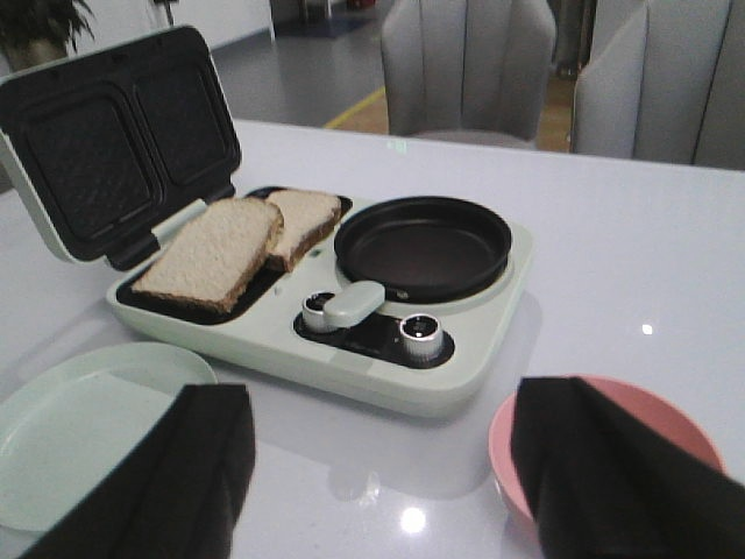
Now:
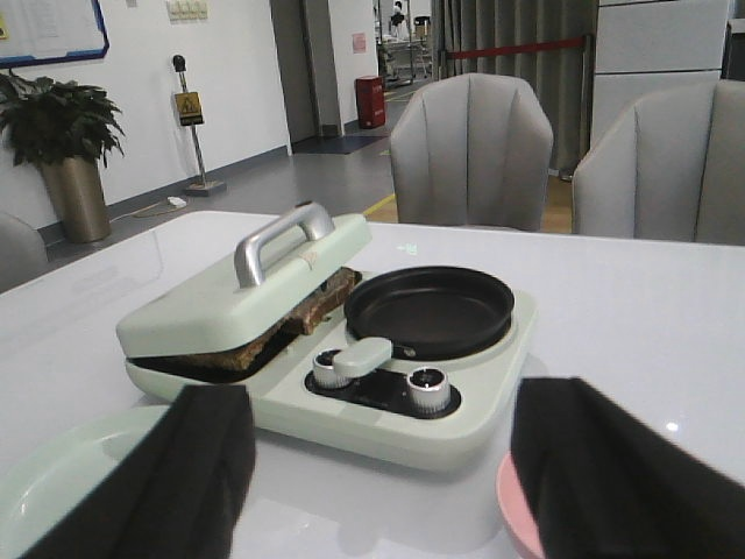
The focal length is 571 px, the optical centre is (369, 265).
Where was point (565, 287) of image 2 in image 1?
[562, 213]
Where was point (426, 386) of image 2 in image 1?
[419, 335]
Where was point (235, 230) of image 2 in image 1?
hidden
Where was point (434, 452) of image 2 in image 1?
[426, 403]
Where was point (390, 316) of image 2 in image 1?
[382, 251]
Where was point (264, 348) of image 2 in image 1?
[248, 289]
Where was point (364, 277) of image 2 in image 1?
[354, 207]
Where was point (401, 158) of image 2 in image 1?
[392, 53]
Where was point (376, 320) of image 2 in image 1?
[367, 256]
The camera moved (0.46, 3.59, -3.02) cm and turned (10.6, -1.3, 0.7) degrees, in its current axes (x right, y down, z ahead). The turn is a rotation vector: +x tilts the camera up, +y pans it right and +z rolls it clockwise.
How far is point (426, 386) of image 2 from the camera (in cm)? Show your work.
Match in image 1: (419, 335)
Lens distortion: small
With the camera's turn undone = (419, 335) rotated by (-10.6, 1.3, -0.7) degrees = (436, 446)
Disparity in y = 446 - 386 = 60 px
Pixels from centre = 446 - 265 = 181 px
Depth = (focal length * move down - pixels from centre * move ahead) / disparity = (571 * 3.59 - 181 * (-3.02)) / 60 = (2049.89 - (-546.62)) / 60 = 2596.51 / 60 = 43.3 cm
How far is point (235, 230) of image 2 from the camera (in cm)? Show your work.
Match in image 1: hidden, so can't triangulate
Depth by eye ~ 108.3 cm
